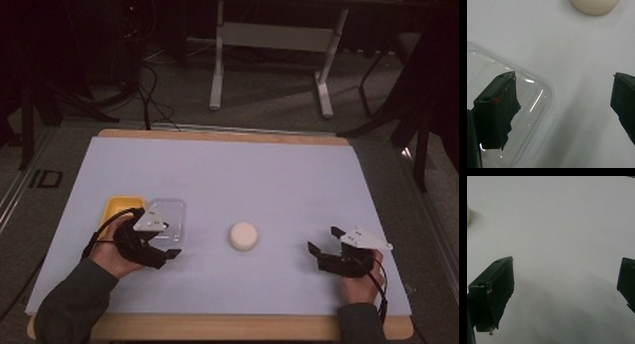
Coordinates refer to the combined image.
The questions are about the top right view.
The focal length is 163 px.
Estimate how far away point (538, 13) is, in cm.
22.0
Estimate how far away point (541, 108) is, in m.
0.169
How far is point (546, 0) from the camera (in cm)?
22.9
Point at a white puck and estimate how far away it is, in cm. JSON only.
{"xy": [595, 0], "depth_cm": 18.8}
